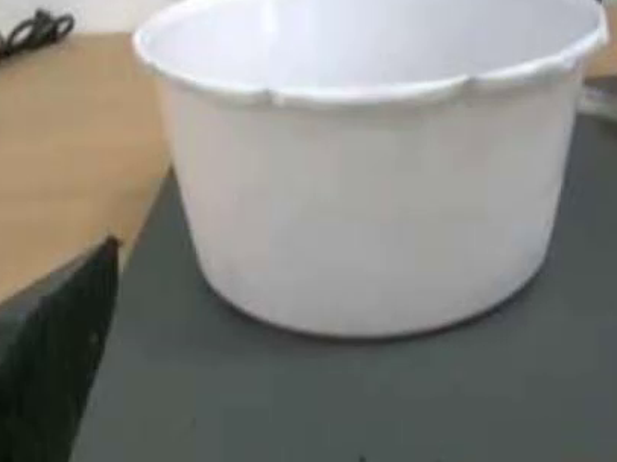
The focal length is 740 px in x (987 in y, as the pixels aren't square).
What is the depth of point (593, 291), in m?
0.350
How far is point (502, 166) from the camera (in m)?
0.299
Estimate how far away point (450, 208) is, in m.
0.297
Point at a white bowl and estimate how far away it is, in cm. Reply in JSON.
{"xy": [370, 119], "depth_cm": 27.3}
